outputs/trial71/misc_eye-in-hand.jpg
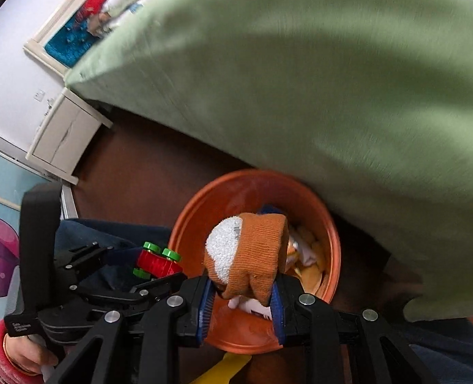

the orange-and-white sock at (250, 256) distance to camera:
93 millimetres.
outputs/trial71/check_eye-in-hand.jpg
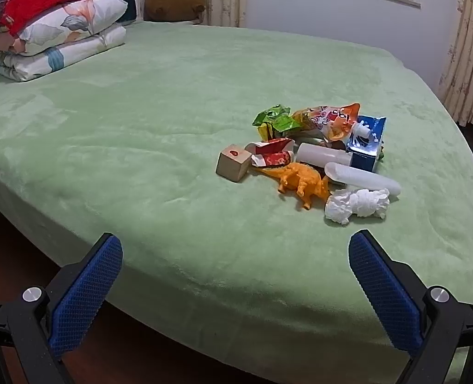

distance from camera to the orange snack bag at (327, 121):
416 millimetres.
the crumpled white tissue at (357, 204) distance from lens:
324 millimetres.
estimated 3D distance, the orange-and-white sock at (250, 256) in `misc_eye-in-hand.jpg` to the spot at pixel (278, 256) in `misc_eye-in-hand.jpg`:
14 millimetres.
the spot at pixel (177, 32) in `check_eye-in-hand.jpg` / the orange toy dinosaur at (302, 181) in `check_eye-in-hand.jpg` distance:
1576 millimetres.
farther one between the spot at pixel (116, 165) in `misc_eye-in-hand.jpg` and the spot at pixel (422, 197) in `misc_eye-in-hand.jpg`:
The spot at pixel (116, 165) in `misc_eye-in-hand.jpg`.
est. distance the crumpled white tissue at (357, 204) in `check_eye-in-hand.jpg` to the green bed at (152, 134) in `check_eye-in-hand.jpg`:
368 millimetres.
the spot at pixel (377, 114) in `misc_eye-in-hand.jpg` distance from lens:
88 millimetres.
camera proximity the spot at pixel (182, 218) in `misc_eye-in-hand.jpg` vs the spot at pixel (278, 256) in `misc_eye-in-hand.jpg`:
The spot at pixel (278, 256) in `misc_eye-in-hand.jpg`.
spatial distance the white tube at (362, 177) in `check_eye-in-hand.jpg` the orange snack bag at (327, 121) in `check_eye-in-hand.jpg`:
123 millimetres.
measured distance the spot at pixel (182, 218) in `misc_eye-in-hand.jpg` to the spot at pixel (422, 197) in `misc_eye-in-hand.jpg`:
289 millimetres.
